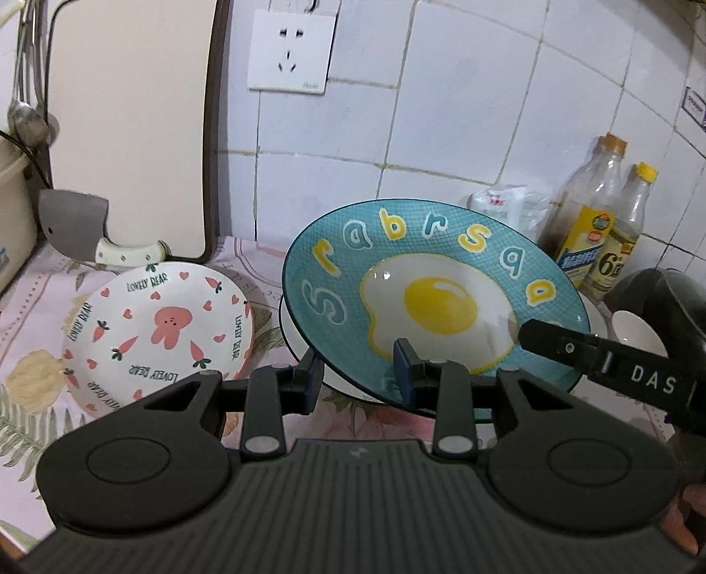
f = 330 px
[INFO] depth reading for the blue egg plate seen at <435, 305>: 8.1 inches
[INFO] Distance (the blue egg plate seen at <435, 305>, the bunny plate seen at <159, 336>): 10.3 inches
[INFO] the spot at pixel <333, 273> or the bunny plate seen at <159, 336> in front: the spot at pixel <333, 273>
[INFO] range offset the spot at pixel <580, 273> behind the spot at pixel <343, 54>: 4.3 inches
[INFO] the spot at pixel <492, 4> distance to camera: 9.7 inches
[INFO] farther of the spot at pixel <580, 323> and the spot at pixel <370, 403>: the spot at pixel <370, 403>
